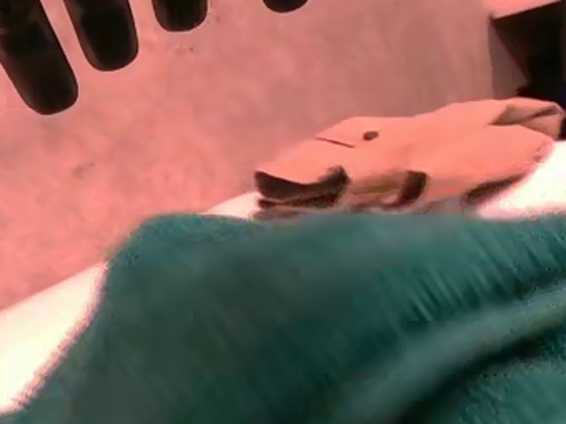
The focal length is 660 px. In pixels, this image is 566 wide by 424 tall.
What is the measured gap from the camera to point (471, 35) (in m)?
1.550

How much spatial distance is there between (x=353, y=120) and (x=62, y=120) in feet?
1.084

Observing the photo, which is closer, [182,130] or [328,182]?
[328,182]

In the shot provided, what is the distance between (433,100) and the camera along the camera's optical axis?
1.396m

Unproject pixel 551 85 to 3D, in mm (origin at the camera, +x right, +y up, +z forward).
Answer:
(724, 340, 1753)

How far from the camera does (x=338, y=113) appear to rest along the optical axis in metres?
1.146

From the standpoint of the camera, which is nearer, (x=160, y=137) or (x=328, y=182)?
(x=328, y=182)

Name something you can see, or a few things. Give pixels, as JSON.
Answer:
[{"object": "teal towel", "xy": [400, 423]}]

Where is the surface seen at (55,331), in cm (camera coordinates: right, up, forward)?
(-18.6, -9.9, 53.5)

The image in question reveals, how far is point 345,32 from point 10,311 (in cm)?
76.1

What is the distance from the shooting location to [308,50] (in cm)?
109.4

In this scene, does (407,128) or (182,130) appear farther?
(182,130)

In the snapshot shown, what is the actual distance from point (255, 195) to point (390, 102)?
1.590 ft

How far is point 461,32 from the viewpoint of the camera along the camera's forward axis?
4.966ft

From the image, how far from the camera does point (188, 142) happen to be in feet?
2.927

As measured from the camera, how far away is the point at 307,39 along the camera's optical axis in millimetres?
1096

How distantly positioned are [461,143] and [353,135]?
149 millimetres

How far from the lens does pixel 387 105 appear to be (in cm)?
126.1
